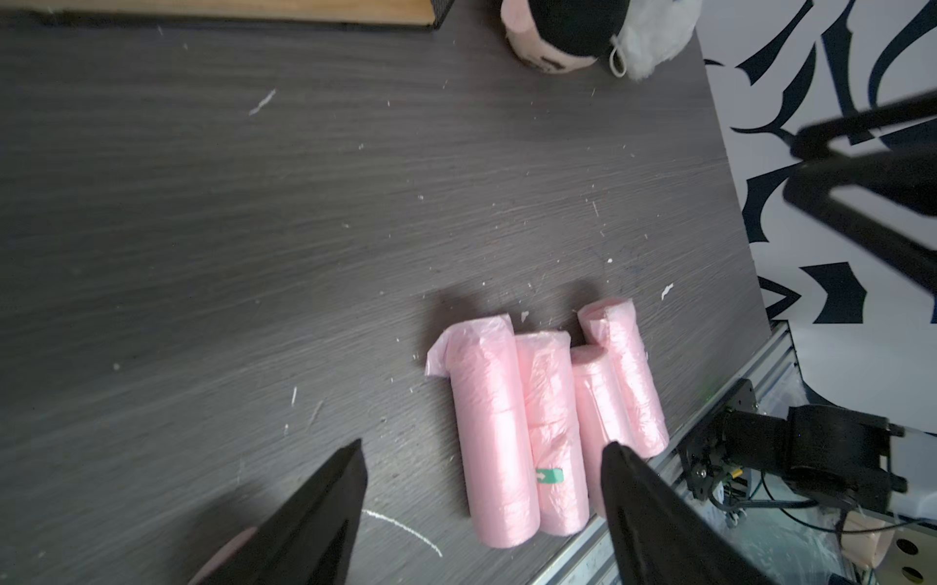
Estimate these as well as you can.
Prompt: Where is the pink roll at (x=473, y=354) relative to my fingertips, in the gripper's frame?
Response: left 0.2 cm, down 5.1 cm, forward 11.2 cm

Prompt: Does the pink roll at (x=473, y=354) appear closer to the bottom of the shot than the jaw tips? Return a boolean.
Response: false

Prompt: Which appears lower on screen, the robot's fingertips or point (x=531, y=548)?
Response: point (x=531, y=548)

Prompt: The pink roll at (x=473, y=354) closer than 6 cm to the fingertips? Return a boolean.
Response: false

